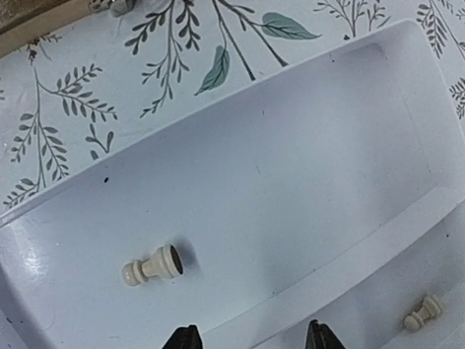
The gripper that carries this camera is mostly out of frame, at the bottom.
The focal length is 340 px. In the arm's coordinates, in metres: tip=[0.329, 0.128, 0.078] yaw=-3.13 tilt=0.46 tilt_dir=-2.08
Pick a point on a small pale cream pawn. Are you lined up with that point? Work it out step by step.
Small pale cream pawn: pixel (152, 268)
Where the gripper would land: (216, 269)
Error right in the picture ≈ -0.031 m
Error up in the picture ≈ 0.002 m
Picture right, in the arm's axes = (cos(yaw), sin(yaw)) = (cos(-3.13), sin(-3.13)) = (-1.000, -0.012)
Picture up, in the arm's axes = (-sin(yaw), cos(yaw)) = (0.012, -1.000)
Move = error right · picture right + error up · picture up = -0.031 · (-1.000, -0.012) + 0.002 · (0.012, -1.000) = (0.031, -0.002) m
Goal = tip + move = (0.329, 0.128) + (0.031, -0.002) = (0.360, 0.126) m
Length of the move = √(0.031² + (-0.002)²) = 0.031 m
Lined up (within 0.02 m)? 0.031 ≥ 0.02, so no
